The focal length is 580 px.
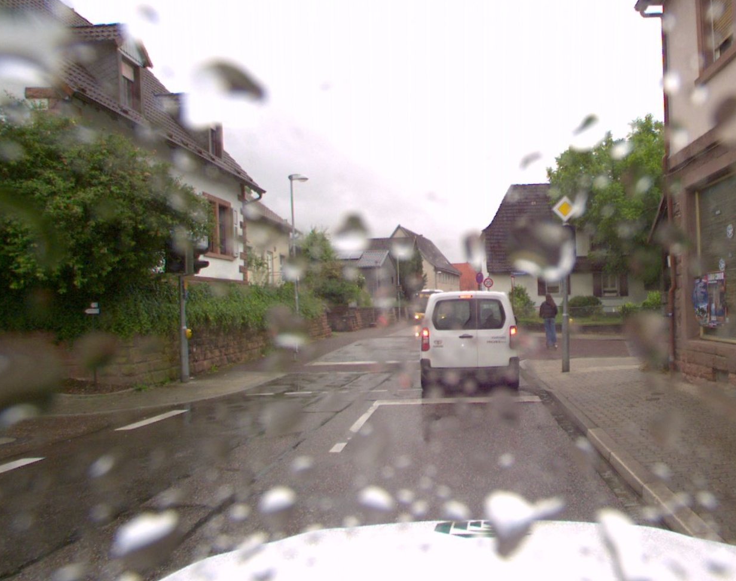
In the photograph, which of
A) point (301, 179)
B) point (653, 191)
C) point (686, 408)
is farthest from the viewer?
point (653, 191)

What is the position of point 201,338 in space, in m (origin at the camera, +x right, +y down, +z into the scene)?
(-3.86, 1.17, 15.10)

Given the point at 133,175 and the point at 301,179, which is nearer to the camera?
the point at 133,175

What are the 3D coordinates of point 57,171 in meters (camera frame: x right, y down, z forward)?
(-5.46, -2.12, 11.83)

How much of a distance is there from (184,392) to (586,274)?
28.7 metres

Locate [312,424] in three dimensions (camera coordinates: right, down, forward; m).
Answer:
(-0.64, 1.72, 7.77)

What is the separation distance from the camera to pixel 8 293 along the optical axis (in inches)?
492

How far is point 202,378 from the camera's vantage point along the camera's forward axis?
14301 millimetres

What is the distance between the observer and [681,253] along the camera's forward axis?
28.8 feet

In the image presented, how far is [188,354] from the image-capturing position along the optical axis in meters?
13.7

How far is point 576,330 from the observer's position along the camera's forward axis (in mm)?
25070

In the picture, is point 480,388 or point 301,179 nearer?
point 480,388

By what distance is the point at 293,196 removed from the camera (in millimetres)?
22761

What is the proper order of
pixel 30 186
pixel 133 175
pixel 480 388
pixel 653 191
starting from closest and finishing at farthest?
pixel 480 388 < pixel 30 186 < pixel 133 175 < pixel 653 191

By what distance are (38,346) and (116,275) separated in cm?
203

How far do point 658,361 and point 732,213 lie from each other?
374cm

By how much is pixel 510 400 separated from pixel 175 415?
25.5 ft

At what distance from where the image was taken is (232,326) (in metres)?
17.1

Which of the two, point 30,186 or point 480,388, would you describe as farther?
point 30,186

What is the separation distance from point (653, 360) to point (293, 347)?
1348 cm

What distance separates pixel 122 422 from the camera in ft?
40.2

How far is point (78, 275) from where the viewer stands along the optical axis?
1084cm

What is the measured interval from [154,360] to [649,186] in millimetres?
23453
